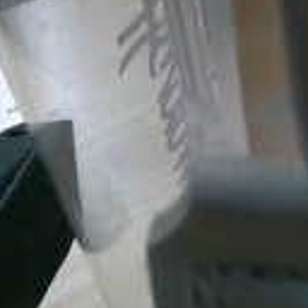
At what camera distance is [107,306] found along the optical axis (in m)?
0.179

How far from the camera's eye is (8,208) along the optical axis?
3.14 inches

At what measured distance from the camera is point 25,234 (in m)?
0.085

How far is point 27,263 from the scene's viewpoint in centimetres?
8.6

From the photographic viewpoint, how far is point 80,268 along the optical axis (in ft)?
0.663

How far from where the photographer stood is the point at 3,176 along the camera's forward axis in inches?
3.21
